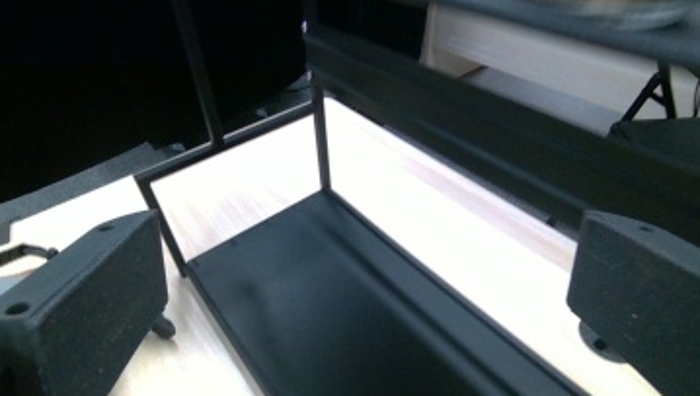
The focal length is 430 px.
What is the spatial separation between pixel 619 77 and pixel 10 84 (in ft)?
6.429

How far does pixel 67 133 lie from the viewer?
4.336ft

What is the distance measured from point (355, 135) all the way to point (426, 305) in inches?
11.98

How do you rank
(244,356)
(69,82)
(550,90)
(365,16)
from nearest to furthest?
(244,356) → (69,82) → (365,16) → (550,90)

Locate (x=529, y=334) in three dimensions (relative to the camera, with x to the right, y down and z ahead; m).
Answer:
(0.152, 0.116, 0.368)

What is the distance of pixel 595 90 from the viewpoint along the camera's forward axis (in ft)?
5.288

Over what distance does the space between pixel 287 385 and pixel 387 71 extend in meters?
0.258

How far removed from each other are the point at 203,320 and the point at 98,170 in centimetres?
146.9

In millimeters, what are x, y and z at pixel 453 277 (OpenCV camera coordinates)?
(100, 78, 417)

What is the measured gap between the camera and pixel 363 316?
1.246 ft

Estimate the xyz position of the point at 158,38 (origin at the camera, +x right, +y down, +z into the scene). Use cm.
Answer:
(-59.2, -49.6, 127.5)

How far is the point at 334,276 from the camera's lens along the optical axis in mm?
416

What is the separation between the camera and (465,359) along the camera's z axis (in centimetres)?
34.5

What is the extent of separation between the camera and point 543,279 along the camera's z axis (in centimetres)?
40.9

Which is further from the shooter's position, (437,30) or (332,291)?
(437,30)

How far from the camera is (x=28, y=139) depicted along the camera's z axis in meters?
1.250

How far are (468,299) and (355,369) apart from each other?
0.392 ft

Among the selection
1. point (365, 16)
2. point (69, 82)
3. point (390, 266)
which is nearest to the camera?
point (390, 266)

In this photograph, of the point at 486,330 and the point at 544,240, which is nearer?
the point at 486,330

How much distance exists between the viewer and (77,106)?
1.295m

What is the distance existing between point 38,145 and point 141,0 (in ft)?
1.837

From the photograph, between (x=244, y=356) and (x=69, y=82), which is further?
(x=69, y=82)

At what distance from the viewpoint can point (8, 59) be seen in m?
1.119
